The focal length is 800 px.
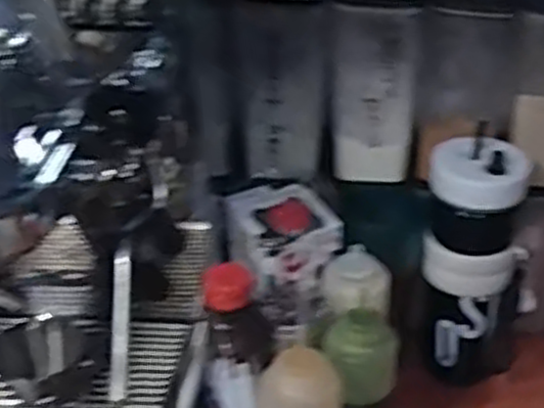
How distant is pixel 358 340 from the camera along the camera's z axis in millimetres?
620

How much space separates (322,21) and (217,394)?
1.069ft

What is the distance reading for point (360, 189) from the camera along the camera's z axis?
0.783 metres

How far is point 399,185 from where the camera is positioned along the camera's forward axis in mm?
781

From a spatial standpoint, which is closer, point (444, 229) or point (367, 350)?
point (367, 350)

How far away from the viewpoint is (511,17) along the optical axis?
685 mm

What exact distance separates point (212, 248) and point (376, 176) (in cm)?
17.2

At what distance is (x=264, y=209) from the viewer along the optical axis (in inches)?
28.28

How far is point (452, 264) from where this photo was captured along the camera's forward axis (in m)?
0.722

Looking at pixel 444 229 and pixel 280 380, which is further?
pixel 444 229

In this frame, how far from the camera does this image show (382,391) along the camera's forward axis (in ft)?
2.069

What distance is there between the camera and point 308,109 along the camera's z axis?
760 millimetres

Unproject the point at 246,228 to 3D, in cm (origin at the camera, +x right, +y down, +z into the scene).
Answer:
(-2.0, 2.1, 69.5)

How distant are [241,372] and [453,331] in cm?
23.3

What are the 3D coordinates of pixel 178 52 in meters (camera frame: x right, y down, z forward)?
(-0.069, -0.114, 0.635)

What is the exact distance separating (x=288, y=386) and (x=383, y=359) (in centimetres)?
8.3

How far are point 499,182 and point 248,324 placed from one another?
24.8 cm

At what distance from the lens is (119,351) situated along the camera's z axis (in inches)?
21.82

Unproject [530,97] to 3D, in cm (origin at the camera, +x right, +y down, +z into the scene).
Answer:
(23.7, -9.9, 72.1)

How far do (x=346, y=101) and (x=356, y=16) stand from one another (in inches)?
3.20
